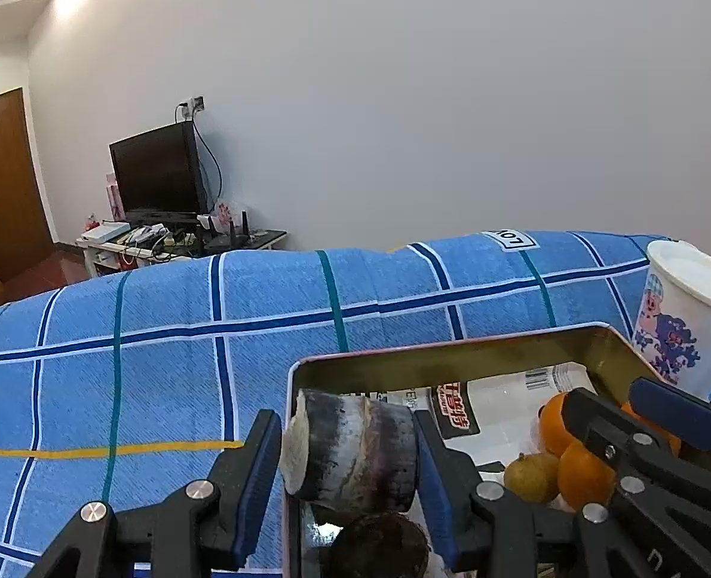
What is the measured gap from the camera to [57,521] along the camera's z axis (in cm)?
12.2

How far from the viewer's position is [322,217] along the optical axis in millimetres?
1434

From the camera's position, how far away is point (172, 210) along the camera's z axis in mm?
1637

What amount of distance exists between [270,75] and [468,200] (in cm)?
89.5

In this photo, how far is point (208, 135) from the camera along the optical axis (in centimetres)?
151.9

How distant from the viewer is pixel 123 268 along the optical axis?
174.2 cm

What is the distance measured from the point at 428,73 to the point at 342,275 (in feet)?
3.442

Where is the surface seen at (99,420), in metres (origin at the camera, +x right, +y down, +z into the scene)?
(-0.164, 0.080, 0.183)

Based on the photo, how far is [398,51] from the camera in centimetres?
101.3

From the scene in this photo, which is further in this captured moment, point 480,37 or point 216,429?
point 480,37

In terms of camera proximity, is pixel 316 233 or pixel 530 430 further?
pixel 316 233

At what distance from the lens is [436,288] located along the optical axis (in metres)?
0.242

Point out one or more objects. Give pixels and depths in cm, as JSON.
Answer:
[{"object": "dark fruit", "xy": [376, 565], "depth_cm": 10.2}]

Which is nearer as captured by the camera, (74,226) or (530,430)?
(530,430)

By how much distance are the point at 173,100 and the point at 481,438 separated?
1.969m

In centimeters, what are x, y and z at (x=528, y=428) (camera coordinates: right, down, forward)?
(10.0, 7.7, 18.3)

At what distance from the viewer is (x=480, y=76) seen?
94.0 cm

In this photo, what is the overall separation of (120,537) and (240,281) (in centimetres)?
19.7
